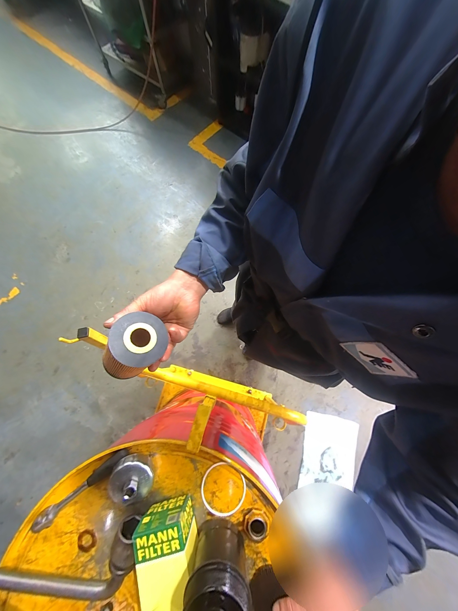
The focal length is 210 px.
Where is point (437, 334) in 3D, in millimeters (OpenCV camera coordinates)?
(163, 23, 161)

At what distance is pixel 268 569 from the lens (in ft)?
1.187

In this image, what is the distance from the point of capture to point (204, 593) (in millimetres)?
264

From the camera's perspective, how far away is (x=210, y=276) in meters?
0.330

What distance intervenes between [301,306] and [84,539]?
0.586 metres

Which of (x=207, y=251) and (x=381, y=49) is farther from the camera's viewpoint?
(x=207, y=251)

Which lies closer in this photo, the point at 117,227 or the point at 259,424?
the point at 259,424

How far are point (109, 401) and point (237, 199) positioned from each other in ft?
4.645

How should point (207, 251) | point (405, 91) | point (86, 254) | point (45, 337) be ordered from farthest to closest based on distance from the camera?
1. point (86, 254)
2. point (45, 337)
3. point (207, 251)
4. point (405, 91)

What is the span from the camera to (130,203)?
169.1 centimetres

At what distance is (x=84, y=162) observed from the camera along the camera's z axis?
175.4 cm

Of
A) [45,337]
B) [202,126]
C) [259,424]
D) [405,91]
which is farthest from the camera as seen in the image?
[202,126]

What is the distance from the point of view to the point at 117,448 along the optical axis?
40.7 cm

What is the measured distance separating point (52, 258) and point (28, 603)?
178.9 cm

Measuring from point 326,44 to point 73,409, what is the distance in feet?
5.871

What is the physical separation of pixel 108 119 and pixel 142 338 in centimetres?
250.3

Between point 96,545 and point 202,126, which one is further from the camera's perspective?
point 202,126

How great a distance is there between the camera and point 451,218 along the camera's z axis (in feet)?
0.480

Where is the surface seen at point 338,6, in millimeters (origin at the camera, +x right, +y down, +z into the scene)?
(85, -233, 161)

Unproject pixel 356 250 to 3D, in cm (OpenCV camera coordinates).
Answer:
(12.2, -5.2, 19.8)

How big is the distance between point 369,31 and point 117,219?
1.937 metres

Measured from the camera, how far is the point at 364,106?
0.161 metres

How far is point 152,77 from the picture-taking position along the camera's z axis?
1592 millimetres
